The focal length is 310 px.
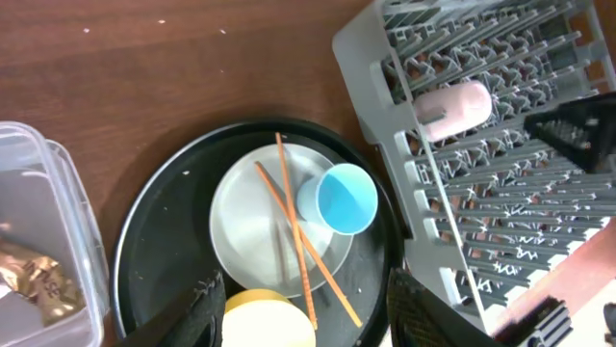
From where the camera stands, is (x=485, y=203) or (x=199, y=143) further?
(x=485, y=203)

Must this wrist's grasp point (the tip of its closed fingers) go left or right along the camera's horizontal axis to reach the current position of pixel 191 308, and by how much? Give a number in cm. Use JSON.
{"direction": "left", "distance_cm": 2.5}

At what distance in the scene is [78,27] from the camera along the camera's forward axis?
1.112 ft

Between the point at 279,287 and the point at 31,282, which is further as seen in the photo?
the point at 279,287

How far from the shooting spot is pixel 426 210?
1.366 feet

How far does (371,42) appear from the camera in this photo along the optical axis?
0.397m

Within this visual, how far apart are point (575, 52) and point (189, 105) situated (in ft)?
2.309

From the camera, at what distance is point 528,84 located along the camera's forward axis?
582 mm

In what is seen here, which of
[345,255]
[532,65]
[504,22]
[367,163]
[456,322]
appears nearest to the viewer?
[456,322]

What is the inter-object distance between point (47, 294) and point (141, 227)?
0.094m

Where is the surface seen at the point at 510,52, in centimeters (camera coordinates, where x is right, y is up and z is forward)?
(37.5, 22.7, 57.6)

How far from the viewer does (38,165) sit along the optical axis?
0.309 metres

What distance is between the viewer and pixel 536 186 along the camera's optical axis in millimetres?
524

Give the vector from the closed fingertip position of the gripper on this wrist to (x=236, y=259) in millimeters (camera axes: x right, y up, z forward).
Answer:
(-85, -67, 274)

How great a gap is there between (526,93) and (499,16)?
0.152 meters

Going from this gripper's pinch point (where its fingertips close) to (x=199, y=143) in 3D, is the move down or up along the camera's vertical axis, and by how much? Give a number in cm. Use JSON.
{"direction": "up", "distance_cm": 6.9}

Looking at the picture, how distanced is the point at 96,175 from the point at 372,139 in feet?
1.127

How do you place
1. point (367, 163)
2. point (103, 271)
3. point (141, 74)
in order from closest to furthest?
point (103, 271) < point (141, 74) < point (367, 163)

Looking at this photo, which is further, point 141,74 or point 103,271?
point 141,74

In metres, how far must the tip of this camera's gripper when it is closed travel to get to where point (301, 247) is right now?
0.298

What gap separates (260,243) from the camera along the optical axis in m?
0.385

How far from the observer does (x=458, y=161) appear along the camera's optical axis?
0.505 meters

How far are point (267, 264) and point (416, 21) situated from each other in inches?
16.95

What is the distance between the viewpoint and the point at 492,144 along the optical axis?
0.550m

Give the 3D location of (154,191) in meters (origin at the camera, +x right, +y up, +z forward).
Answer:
(-0.169, -0.018, 0.341)

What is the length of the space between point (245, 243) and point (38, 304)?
197mm

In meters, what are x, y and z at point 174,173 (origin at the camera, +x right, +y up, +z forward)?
(-0.152, 0.000, 0.354)
